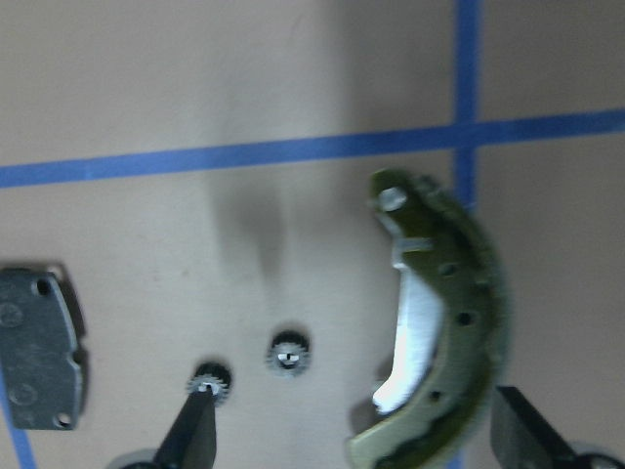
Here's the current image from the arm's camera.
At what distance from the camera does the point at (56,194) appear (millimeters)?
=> ~212 mm.
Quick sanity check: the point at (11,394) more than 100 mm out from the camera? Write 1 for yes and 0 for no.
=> 1
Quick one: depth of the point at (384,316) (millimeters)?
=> ~224 mm.
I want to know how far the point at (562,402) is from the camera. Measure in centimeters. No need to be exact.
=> ~24 cm.
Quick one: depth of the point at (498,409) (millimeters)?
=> ~140 mm.
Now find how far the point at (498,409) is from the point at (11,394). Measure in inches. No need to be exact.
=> ~9 in.
